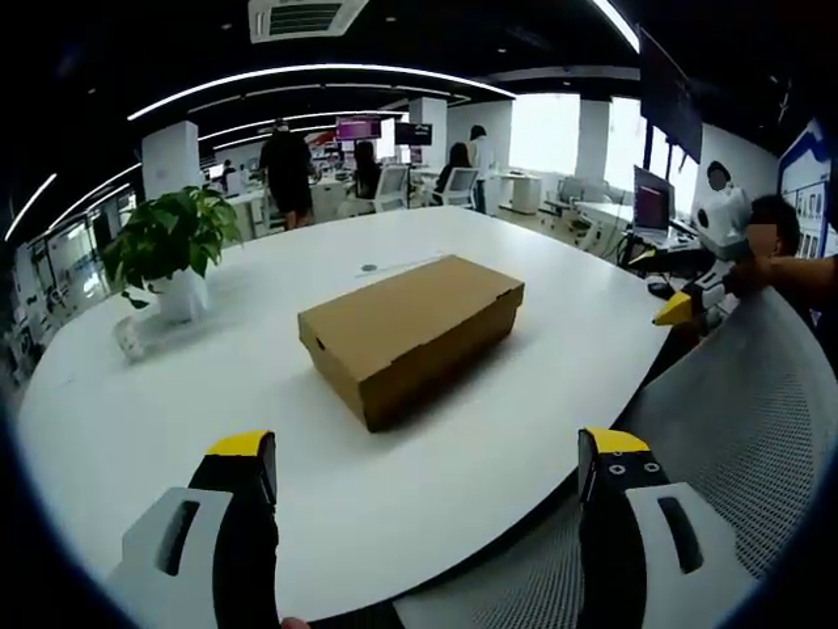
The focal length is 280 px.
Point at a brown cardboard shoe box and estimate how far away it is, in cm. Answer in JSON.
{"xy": [390, 341], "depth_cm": 29.4}
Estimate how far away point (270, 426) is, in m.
0.286
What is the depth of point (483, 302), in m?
0.361
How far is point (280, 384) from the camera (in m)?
0.348
